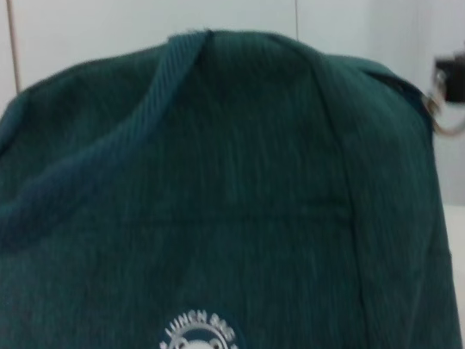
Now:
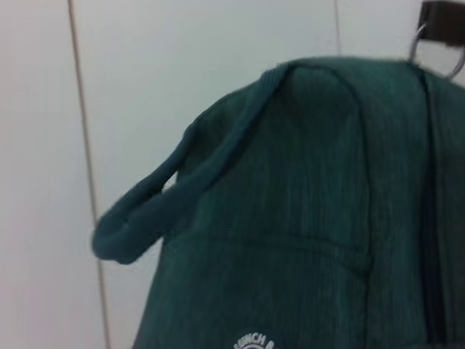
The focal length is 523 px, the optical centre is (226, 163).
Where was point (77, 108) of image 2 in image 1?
[10, 47]
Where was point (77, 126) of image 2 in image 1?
[9, 68]
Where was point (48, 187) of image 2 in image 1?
out of view
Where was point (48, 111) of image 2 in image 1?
out of view
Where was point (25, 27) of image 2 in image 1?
out of view
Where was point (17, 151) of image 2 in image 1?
out of view
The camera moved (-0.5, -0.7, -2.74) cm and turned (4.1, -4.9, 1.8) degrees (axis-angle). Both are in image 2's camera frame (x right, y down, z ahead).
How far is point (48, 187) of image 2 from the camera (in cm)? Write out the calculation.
In image 1: out of view, so can't triangulate
Depth: about 43.6 cm
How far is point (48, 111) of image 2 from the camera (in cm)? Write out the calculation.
In image 1: out of view, so can't triangulate
Depth: about 43.7 cm
